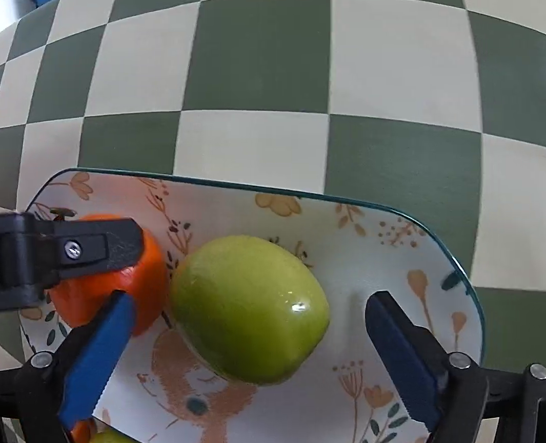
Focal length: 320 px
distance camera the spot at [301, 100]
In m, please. around 0.144 metres
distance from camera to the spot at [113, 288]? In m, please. around 0.110 metres
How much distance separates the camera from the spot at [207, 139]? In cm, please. around 15.5 centimetres
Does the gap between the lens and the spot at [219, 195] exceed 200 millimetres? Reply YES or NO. NO
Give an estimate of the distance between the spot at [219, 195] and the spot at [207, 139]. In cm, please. around 4.3 centimetres
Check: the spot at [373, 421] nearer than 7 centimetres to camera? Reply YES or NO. NO
